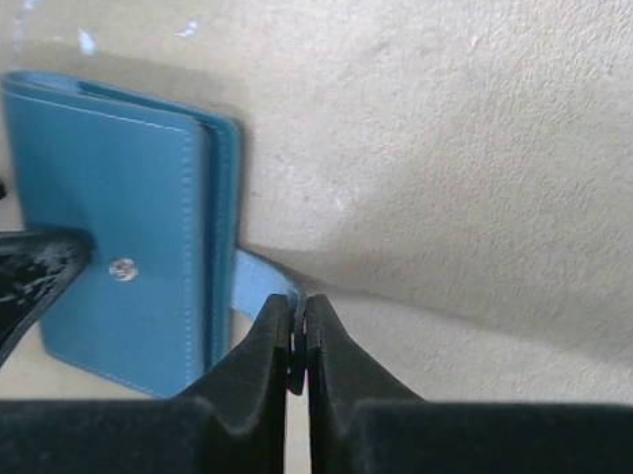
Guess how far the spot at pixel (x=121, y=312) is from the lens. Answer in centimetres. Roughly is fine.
17 centimetres

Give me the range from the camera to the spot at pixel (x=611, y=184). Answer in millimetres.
123 millimetres

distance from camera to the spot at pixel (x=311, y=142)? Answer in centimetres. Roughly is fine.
15 centimetres

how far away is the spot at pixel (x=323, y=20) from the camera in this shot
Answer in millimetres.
131 millimetres

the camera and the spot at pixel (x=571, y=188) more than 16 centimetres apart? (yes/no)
No

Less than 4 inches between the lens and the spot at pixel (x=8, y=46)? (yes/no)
No

